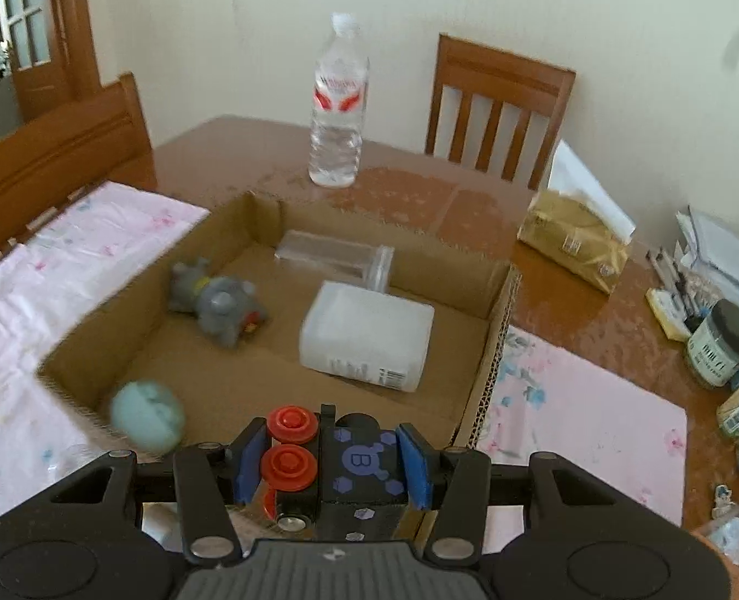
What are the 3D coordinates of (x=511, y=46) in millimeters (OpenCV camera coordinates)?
(414, -722, 945)

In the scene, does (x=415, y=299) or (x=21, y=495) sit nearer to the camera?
(x=21, y=495)

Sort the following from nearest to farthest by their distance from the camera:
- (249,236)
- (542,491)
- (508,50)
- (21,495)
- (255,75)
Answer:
(542,491) < (21,495) < (249,236) < (508,50) < (255,75)

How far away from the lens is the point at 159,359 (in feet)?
0.92

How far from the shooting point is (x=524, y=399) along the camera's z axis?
0.31 metres

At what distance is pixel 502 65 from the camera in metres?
0.95

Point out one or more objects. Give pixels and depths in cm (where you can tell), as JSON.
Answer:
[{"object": "pale blue ball", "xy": [147, 412], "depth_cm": 22.8}, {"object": "white container", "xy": [366, 335], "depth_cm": 26.9}, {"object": "black toy train", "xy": [347, 464], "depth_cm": 11.3}, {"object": "clear jar", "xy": [342, 261]}, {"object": "cardboard box", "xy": [495, 353], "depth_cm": 24.1}, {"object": "water bottle", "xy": [339, 108]}]

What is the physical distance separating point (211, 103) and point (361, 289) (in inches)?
61.03

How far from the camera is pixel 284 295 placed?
1.124 ft

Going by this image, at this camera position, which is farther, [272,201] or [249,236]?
[249,236]

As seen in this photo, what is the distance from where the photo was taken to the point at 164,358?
28.1 cm

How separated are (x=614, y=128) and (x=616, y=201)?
0.770 ft

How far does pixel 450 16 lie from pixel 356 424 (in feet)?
4.00

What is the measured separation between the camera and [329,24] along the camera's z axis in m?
1.09

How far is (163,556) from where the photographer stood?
4.6 centimetres

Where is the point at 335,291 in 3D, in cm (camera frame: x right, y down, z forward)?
(-2.4, -0.6, 29.1)

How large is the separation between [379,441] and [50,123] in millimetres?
679

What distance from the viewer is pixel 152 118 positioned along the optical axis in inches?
63.73
